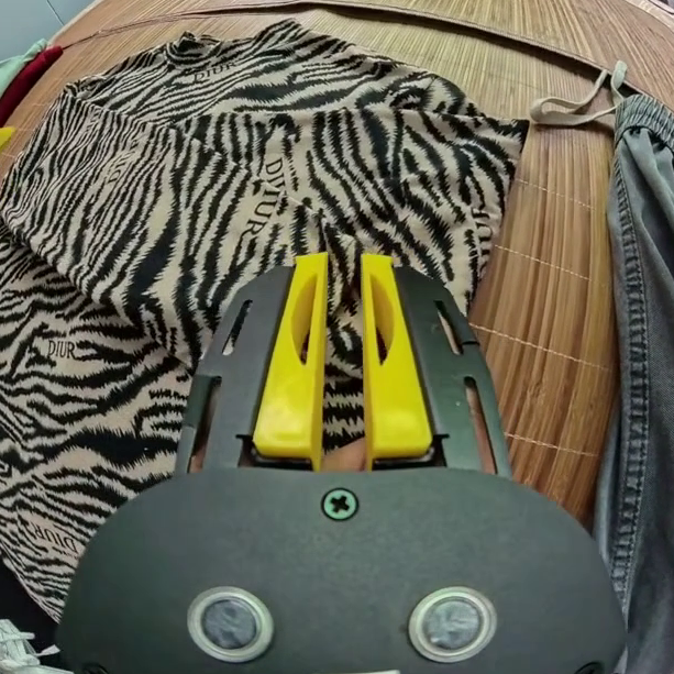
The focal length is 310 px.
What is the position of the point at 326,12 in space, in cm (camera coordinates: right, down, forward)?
(-1.8, -36.6, 22.2)

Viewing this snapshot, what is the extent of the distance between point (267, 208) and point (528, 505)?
18.8 cm

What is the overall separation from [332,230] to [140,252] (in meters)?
0.13

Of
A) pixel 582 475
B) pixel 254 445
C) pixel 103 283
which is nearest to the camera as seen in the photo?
pixel 254 445

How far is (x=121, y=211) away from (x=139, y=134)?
91 millimetres

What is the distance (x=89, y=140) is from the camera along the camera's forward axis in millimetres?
220

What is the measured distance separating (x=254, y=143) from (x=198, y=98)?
11.1 centimetres

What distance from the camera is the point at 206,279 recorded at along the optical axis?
0.556 ft

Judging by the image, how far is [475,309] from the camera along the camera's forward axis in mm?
166

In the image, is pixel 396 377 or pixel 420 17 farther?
pixel 420 17

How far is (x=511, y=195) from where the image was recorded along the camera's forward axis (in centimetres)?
17.1

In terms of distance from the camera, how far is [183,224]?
179mm

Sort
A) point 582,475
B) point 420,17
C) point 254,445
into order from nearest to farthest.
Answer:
point 254,445 → point 582,475 → point 420,17

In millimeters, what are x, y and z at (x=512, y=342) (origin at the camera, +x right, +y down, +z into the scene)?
(100, 7, 160)

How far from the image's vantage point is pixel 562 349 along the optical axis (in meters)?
0.15

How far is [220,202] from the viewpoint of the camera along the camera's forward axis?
7.09 inches

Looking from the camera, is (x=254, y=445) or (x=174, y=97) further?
(x=174, y=97)

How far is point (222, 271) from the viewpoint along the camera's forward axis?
17.0cm

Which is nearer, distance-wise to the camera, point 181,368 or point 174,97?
point 181,368

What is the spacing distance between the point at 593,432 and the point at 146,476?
0.887ft

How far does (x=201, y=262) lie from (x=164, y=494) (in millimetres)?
150

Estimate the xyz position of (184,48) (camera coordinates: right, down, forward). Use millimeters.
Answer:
(-182, -310, 218)

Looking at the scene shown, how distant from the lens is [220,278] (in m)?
0.17
